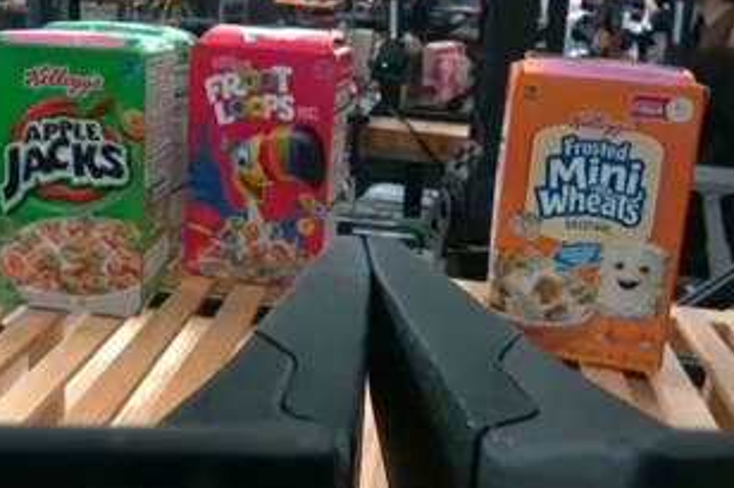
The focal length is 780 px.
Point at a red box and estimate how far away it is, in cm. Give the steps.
Location: (268, 158)
Edges: (255, 285), (273, 26)
Size in pixels = sqrt((273 - 255)**2 + (285 - 26)**2) = 260 px
Physical size ~ 13.0 cm
Distance from the camera = focal length * physical size / size in pixels = 780 * 13.0 / 260 = 39.0 cm
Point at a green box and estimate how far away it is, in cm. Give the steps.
Location: (86, 170)
Edges: (84, 27), (84, 310)
Size in pixels = 310 - 27 = 283 px
Physical size ~ 12.6 cm
Distance from the camera = focal length * physical size / size in pixels = 780 * 12.6 / 283 = 34.7 cm
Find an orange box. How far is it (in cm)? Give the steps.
Location: (594, 210)
Edges: (496, 197), (685, 225)
Size in pixels = sqrt((685 - 496)**2 + (225 - 197)**2) = 191 px
Physical size ~ 7.4 cm
Distance from the camera = focal length * physical size / size in pixels = 780 * 7.4 / 191 = 30.2 cm
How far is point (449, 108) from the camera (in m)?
1.901
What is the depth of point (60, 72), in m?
0.327
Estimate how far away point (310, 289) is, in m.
0.085
